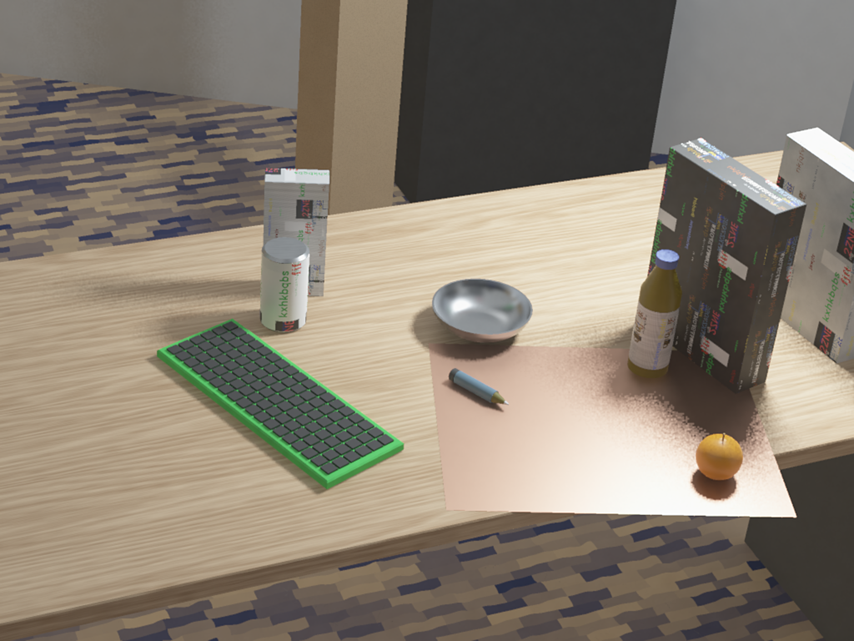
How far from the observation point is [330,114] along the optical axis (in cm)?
367.9

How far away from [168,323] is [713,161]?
2.587ft

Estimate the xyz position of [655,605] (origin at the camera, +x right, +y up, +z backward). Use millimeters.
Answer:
(454, -565, -3382)

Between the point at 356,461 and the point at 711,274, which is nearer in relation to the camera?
the point at 356,461

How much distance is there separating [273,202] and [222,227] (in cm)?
208.2

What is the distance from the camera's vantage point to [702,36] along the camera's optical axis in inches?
187.62

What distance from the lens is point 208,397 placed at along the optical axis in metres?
2.263

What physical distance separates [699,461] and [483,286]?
0.467 meters

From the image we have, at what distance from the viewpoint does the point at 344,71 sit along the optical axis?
142.03 inches

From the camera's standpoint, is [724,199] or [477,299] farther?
[477,299]

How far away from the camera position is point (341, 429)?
220.0 centimetres

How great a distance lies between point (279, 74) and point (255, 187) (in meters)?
0.498

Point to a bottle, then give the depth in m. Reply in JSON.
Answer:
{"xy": [655, 318], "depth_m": 2.322}

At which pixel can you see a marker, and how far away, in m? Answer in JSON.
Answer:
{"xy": [476, 386], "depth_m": 2.302}

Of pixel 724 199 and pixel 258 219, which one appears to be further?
pixel 258 219

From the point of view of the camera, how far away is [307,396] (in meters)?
2.253

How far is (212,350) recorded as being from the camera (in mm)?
2322

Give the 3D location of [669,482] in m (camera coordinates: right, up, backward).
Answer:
(0.311, -0.207, -2.188)

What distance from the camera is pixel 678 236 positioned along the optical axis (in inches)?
93.32
